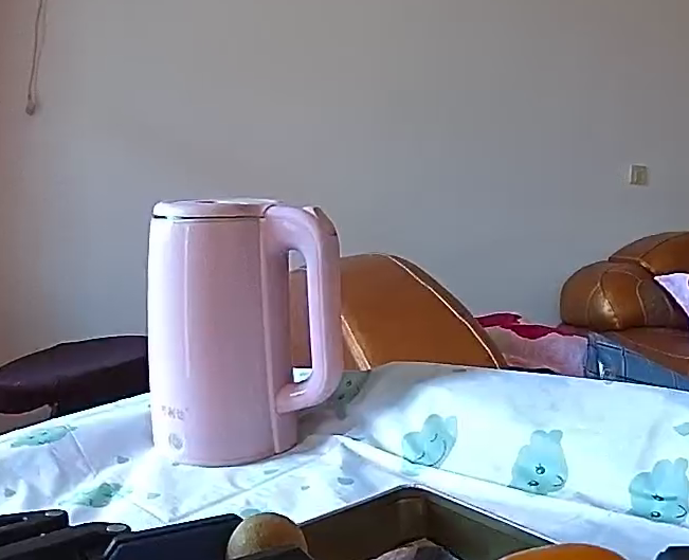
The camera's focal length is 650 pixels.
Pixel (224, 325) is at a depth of 0.53m.
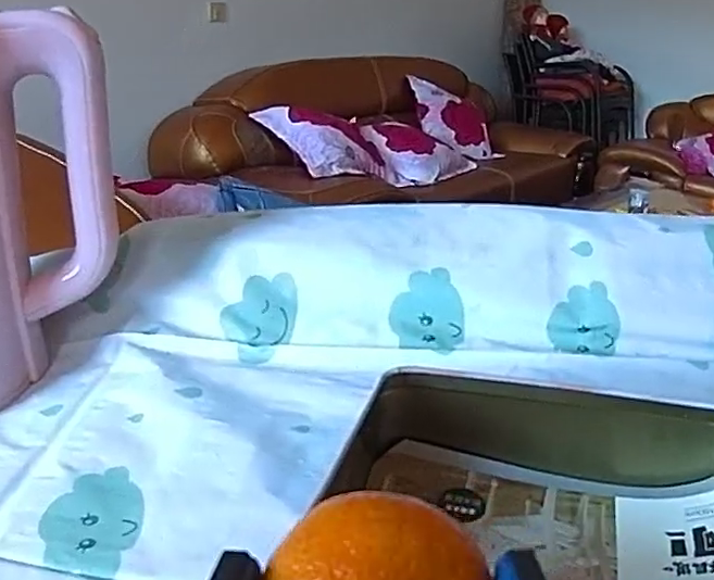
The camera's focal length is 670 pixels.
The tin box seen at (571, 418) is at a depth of 0.25m.
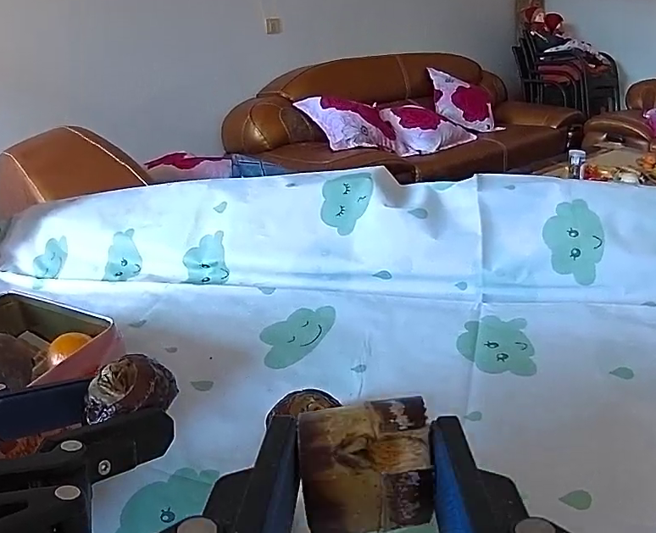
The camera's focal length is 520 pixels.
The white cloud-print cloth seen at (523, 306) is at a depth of 0.33m.
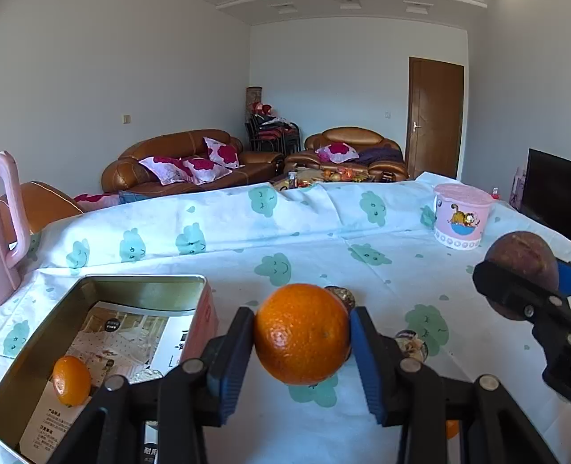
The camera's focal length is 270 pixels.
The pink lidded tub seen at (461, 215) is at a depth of 0.34m.
